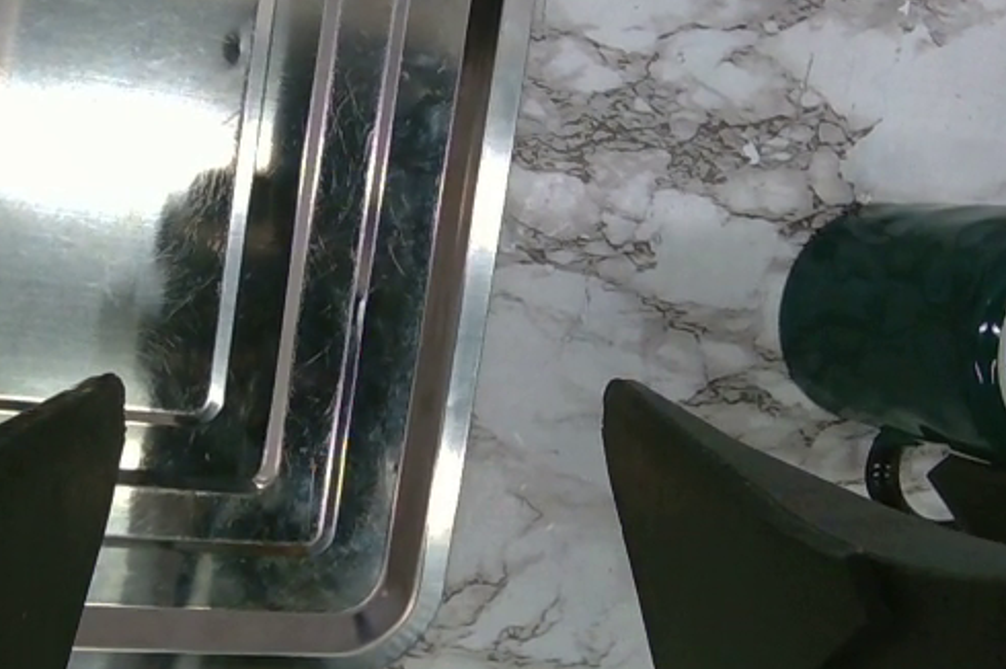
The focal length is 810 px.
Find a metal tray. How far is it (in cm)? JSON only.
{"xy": [161, 68], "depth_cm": 25.7}
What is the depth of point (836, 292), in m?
0.29
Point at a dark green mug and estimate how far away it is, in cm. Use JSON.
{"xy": [914, 306], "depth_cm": 25.9}
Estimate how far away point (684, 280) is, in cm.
30.5
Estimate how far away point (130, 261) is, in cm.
26.2
